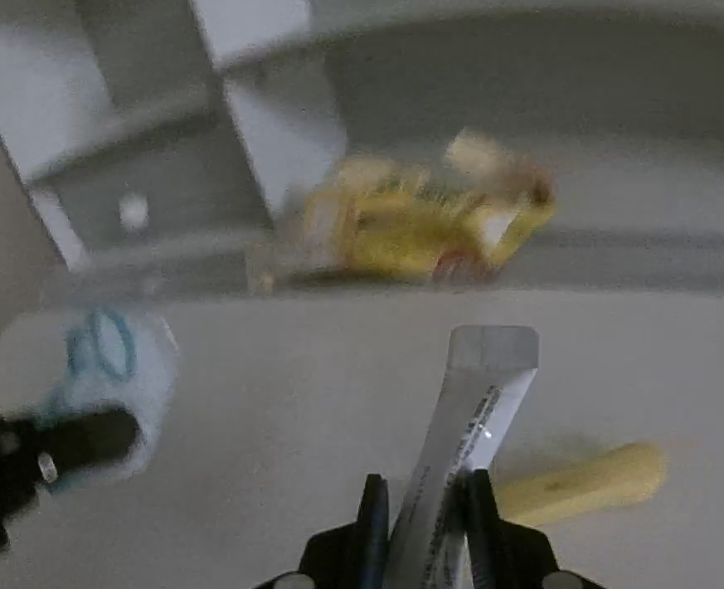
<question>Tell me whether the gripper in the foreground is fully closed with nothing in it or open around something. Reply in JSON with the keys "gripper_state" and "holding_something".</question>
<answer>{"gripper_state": "open around something", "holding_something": true}</answer>
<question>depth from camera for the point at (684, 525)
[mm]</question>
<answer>About 117 millimetres from the camera.</answer>
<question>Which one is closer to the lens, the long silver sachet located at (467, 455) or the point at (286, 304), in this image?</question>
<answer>The long silver sachet located at (467, 455) is in front.</answer>
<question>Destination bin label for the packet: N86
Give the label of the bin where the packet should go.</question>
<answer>The packet should go in the bin labelled N86.</answer>
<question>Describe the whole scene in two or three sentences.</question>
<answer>A black gripper holds a long silver packet with printed text above a pale surface, with a yellowish, rounded-ended object lying behind it. At the left, another dark gripper or tool is at a whitish item with blue markings. Further back, a blurry pile of mostly yellow items sits by a grey structure.</answer>
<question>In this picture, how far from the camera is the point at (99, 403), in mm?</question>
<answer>That's 157 millimetres.</answer>
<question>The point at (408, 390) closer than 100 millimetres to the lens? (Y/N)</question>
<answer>N</answer>
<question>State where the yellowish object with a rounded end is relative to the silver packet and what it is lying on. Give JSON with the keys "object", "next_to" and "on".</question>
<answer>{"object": "yellowish object with a rounded end", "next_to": "silver packet", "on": "pale surface"}</answer>
